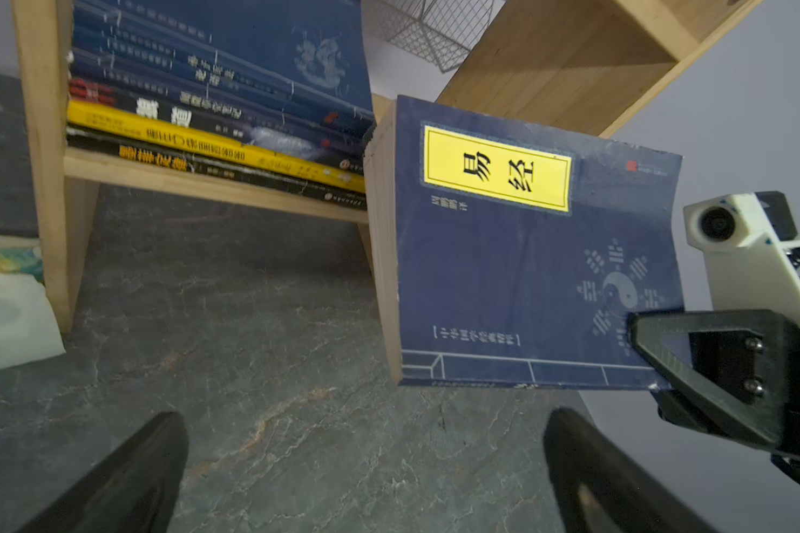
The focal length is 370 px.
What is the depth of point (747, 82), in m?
0.587
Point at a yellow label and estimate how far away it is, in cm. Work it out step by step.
Location: (468, 163)
Edge pixels: (490, 196), (502, 143)
Size in pixels = √((502 − 490)² + (196 − 143)²) = 54 px
Real size ≈ 2.9 cm
Depth = focal length × real size ÷ size in pixels = 370 × 2.9 ÷ 54 = 19.9 cm
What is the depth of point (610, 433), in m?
0.653
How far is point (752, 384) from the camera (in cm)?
18.9
